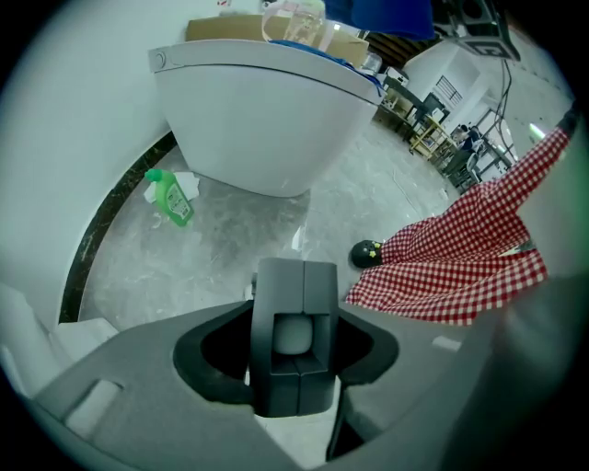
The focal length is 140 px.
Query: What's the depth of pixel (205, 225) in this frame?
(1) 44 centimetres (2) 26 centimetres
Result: (1)
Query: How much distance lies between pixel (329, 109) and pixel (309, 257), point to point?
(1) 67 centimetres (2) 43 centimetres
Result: (2)
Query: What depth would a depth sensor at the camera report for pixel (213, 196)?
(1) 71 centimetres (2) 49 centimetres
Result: (2)
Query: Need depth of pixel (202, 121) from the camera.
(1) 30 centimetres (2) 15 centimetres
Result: (1)
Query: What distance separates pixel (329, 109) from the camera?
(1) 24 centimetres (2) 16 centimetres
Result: (1)
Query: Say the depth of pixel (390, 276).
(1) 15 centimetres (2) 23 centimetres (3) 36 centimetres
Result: (3)
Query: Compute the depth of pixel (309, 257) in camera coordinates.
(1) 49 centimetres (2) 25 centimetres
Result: (1)
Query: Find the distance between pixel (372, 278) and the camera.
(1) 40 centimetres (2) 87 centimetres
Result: (1)
